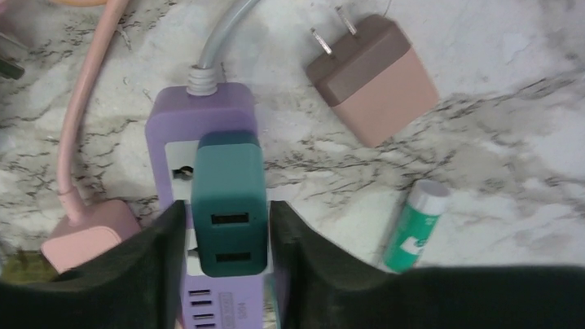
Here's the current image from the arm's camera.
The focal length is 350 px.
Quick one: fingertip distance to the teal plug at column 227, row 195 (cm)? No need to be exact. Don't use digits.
three centimetres
